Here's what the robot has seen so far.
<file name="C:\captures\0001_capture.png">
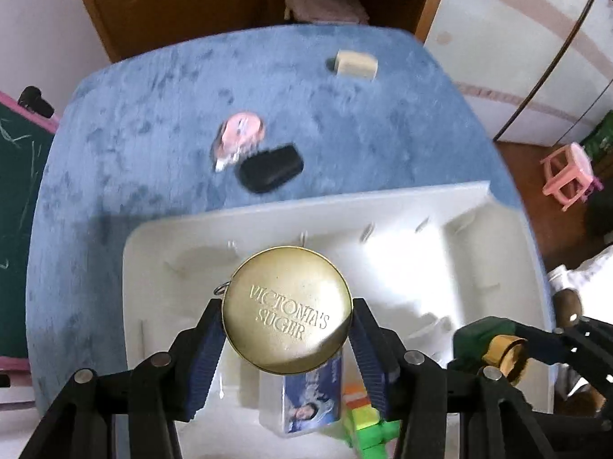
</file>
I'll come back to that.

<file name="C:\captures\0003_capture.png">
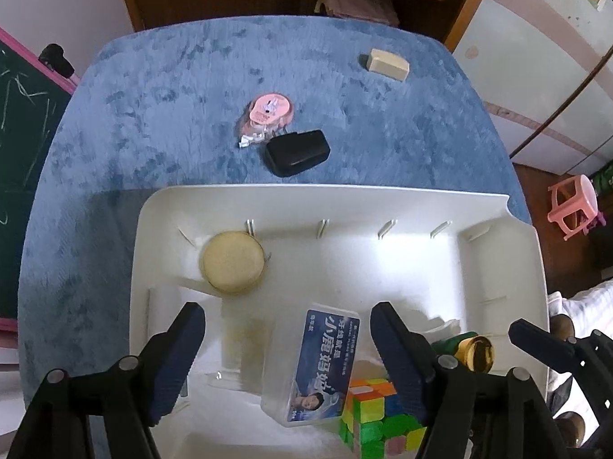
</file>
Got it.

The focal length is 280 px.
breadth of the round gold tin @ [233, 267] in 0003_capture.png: 54 millimeters.
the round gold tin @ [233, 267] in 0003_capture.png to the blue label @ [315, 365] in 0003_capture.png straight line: 96 millimeters.
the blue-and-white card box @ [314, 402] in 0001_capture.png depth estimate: 163 millimeters.
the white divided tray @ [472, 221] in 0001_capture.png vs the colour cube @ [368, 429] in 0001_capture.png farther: The white divided tray.
